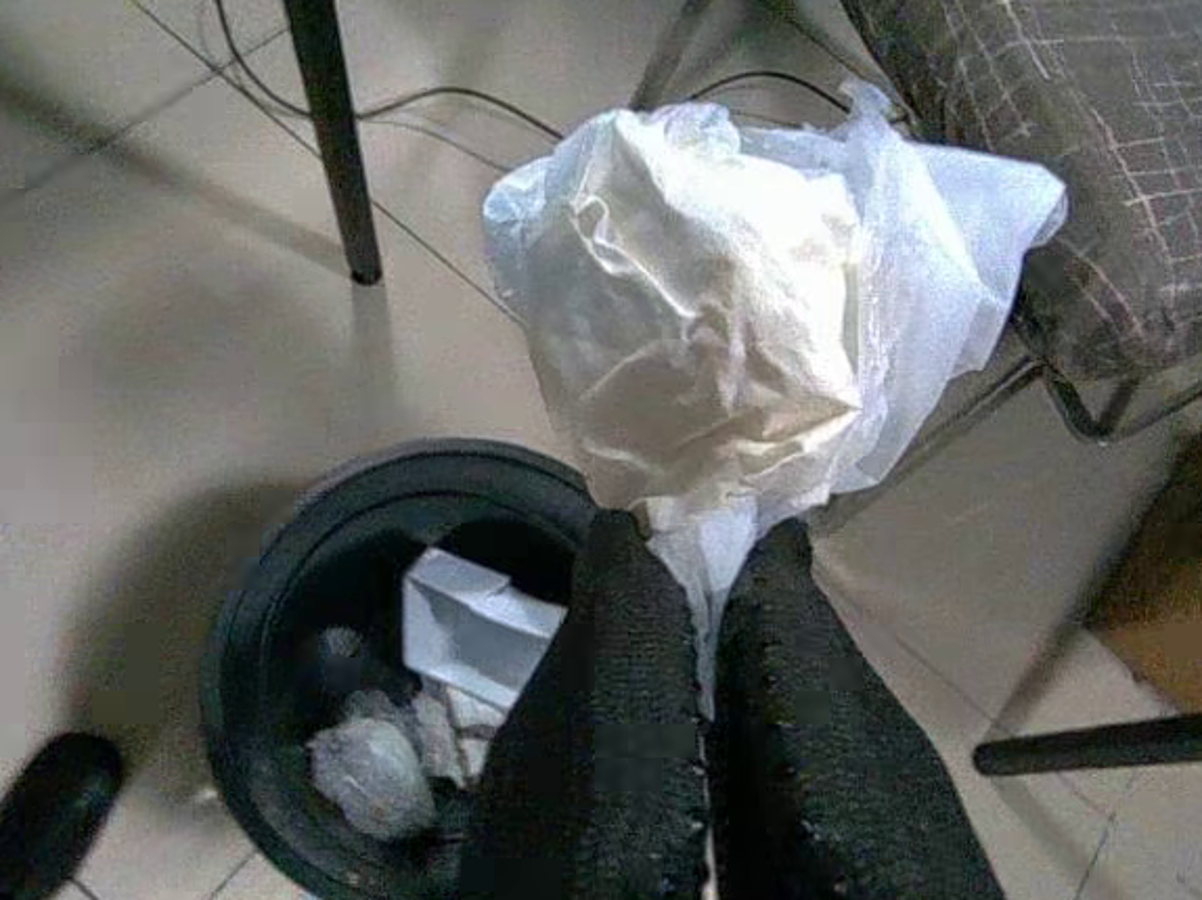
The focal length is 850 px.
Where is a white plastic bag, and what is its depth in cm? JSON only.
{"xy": [750, 306], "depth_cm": 7.4}
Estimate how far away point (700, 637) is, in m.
0.07
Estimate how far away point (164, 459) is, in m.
0.66
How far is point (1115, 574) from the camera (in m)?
0.81
